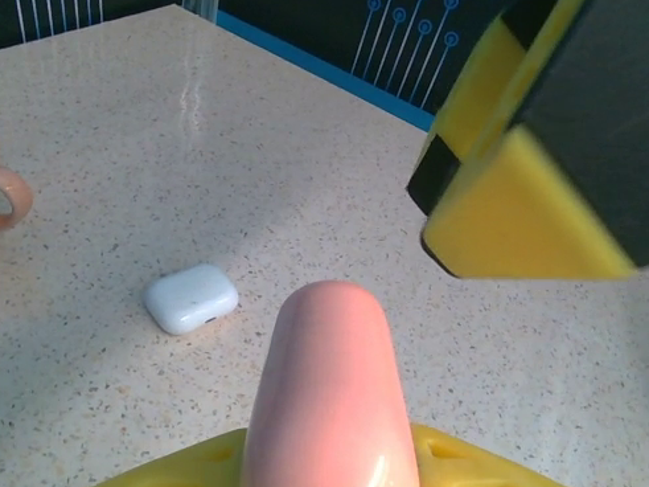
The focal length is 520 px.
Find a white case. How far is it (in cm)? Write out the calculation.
Location: (190, 298)
Edge pixels: (152, 315), (229, 278)
Size in pixels = sqrt((229 - 152)^2 + (315 - 278)^2) = 85 px
True size ≈ 5.8 cm
Depth = focal length * true size / size in pixels = 520 * 5.8 / 85 = 35.5 cm
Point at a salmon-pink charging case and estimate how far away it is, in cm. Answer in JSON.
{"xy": [328, 428], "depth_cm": 6.0}
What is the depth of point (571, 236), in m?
0.09
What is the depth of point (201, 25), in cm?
69.0
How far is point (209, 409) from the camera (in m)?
0.32
